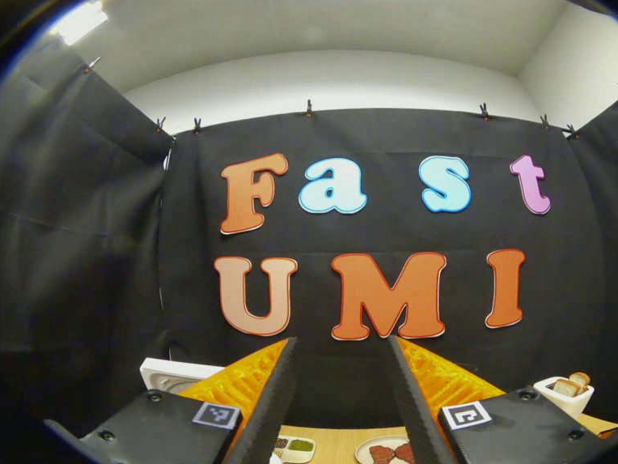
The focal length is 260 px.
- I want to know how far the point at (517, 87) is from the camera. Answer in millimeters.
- 1176 mm
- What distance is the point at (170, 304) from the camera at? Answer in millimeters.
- 1005 mm
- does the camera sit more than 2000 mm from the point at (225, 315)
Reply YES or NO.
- NO
